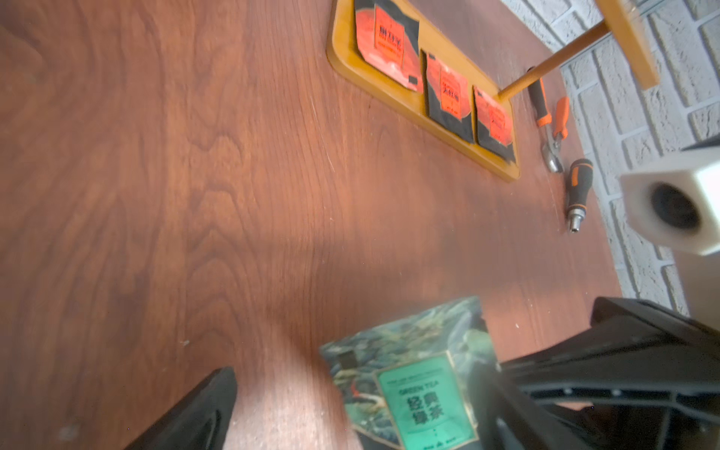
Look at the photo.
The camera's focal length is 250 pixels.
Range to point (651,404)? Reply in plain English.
The camera is 3.8 inches from point (651,404).
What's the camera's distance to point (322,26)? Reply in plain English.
That's 8.8 inches.
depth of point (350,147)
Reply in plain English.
8.2 inches, roughly.
